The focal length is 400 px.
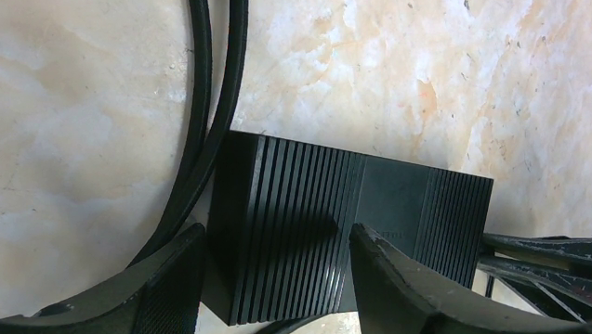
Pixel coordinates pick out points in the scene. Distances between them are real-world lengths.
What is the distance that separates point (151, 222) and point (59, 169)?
0.114 feet

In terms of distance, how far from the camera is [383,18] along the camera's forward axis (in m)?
0.191

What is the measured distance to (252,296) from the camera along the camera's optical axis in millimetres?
135

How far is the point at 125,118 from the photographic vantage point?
0.132 meters

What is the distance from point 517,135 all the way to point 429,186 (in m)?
0.123

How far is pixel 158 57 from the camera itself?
0.446ft

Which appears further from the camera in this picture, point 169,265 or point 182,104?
point 182,104

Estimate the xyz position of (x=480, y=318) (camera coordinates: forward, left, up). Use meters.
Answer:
(0.066, -0.030, -0.025)

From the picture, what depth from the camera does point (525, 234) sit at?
28.8 centimetres

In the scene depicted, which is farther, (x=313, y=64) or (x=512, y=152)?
(x=512, y=152)

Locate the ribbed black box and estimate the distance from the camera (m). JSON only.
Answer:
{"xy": [296, 229], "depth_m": 0.142}

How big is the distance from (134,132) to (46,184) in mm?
32

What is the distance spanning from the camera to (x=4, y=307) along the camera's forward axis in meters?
0.118

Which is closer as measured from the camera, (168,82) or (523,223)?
(168,82)

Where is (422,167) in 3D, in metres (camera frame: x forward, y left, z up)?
(0.176, -0.055, 0.000)

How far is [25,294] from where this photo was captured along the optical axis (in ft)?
0.396

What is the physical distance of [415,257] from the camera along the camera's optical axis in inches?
7.11
